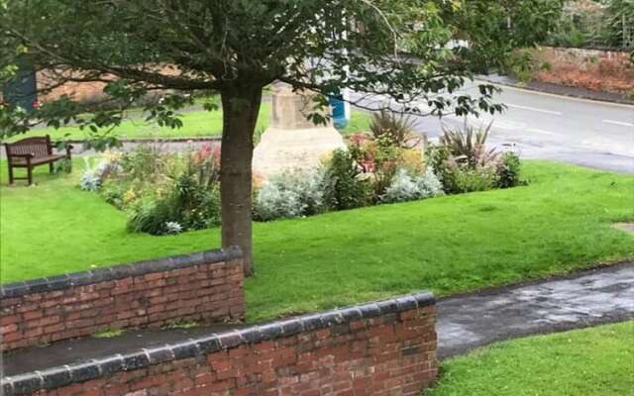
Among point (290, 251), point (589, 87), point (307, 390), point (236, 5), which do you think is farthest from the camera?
point (589, 87)

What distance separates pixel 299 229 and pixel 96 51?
5.67 meters

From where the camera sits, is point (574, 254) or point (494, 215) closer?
point (574, 254)

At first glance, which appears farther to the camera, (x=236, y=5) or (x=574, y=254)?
(x=574, y=254)

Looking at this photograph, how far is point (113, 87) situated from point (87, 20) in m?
0.68

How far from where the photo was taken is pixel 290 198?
47.2 feet

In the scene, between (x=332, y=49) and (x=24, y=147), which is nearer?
(x=332, y=49)

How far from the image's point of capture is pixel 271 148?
16.5 metres

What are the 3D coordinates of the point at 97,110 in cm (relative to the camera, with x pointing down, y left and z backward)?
(-85, 213, -854)

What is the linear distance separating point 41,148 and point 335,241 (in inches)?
421

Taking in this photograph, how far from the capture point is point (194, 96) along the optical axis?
412 inches

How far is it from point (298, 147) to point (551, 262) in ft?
22.9

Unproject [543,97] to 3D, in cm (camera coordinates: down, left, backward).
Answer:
(-374, -841, -3269)

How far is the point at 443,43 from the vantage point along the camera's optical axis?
24.5 feet

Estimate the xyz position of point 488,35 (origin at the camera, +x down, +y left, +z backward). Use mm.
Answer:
(-1753, -1849, -9461)

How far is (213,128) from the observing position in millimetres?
27422

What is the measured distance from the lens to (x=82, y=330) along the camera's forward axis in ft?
25.8

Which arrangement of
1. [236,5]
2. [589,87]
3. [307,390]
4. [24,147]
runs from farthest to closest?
[589,87] > [24,147] > [236,5] > [307,390]

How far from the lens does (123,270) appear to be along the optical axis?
795 centimetres

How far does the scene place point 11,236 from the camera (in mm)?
14078

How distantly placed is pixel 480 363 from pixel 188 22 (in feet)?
12.9

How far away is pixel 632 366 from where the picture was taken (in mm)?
6660

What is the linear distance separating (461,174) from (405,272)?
6534mm
